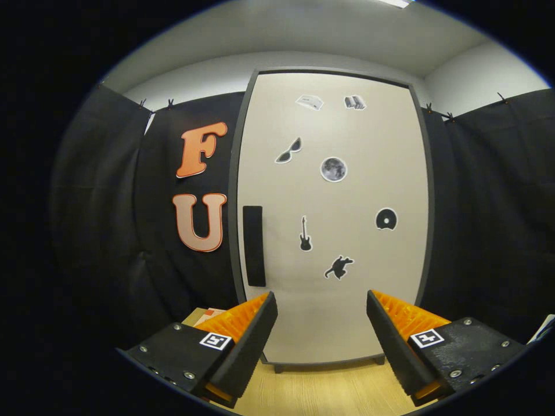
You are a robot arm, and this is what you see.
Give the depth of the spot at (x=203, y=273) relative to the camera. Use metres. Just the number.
0.928
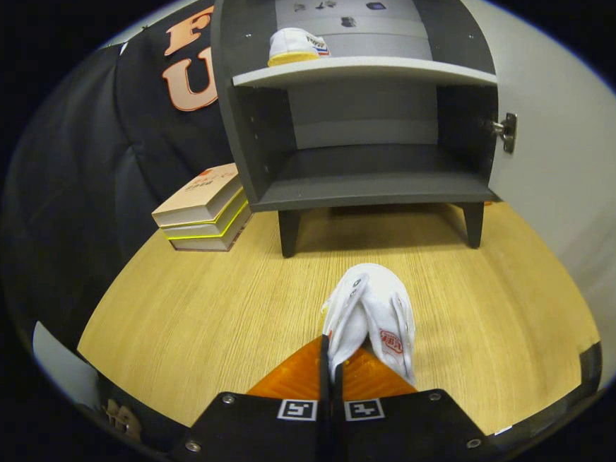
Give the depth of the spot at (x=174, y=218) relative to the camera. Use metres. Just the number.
0.389
